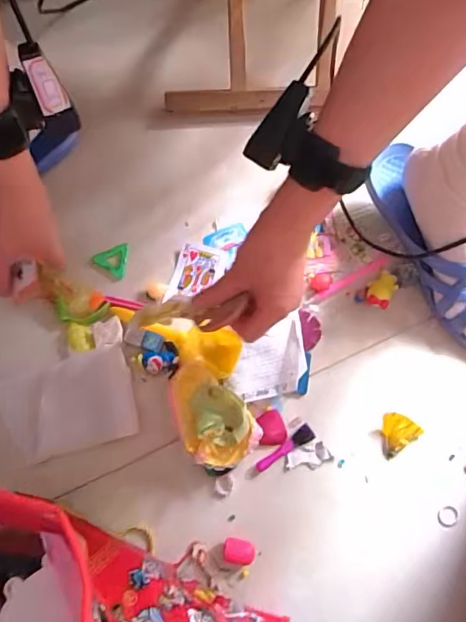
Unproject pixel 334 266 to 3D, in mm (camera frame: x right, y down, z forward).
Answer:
(122, -54, 550)

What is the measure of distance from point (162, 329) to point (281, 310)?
15.7 centimetres

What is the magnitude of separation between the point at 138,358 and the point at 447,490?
1.176 feet

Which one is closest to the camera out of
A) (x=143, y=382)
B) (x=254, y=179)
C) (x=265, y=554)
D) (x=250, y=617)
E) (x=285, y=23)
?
(x=250, y=617)

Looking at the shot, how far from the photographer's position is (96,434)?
47.4cm

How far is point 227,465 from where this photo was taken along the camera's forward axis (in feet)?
1.50

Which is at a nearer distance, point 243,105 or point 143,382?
point 143,382

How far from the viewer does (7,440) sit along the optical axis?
18.91 inches

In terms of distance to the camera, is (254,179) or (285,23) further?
(285,23)

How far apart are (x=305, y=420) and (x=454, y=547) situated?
19.4 centimetres

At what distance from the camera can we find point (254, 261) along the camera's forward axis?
1.297 ft

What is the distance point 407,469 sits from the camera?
0.49m

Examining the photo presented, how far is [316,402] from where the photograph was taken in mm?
502

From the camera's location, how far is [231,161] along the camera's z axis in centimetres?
59.7

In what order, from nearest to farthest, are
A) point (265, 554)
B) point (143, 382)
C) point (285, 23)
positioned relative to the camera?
point (265, 554)
point (143, 382)
point (285, 23)

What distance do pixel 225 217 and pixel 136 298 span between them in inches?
5.92

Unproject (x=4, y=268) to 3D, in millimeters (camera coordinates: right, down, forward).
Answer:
(-227, -42, 457)

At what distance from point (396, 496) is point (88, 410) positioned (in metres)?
0.34

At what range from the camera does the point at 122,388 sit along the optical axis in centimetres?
49.0

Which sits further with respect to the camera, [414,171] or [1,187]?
[414,171]

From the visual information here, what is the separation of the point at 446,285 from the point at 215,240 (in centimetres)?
26.9

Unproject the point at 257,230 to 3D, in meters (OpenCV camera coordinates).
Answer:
(0.021, -0.069, 0.394)

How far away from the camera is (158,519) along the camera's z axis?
1.524ft
